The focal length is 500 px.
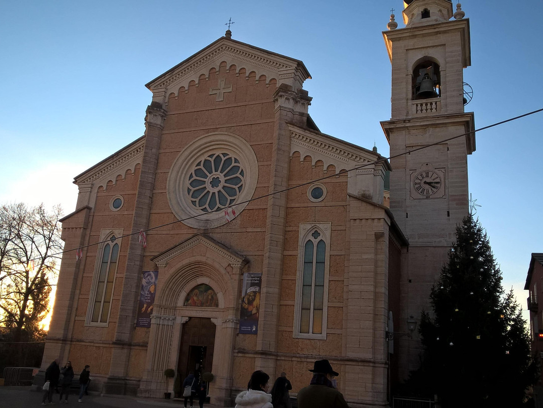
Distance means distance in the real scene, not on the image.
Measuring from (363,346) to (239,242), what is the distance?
6.10 meters

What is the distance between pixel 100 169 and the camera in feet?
75.4

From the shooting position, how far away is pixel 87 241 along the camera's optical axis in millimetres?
22277

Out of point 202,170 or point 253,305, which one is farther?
point 202,170

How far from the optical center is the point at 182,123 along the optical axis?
73.5 feet

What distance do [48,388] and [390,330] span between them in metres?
11.7

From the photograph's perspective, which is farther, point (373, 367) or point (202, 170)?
point (202, 170)

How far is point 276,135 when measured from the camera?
783 inches

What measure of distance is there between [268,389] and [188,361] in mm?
3800

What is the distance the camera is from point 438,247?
71.8 ft

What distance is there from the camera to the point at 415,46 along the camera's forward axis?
25551 millimetres

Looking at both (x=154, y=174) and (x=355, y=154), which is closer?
(x=355, y=154)

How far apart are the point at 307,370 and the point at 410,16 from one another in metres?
19.9

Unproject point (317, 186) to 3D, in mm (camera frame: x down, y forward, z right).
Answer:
(-661, 18954, 1763)

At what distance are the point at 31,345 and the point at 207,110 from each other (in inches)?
769

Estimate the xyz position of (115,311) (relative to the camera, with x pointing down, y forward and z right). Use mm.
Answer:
(4368, 20231, -6322)

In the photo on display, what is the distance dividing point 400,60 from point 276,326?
15.5m

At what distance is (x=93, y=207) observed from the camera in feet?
74.5

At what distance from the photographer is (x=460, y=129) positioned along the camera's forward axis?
910 inches

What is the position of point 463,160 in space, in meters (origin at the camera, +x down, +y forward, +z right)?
(-1.95, 22.55, 8.69)

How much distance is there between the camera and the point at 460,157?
74.3 ft
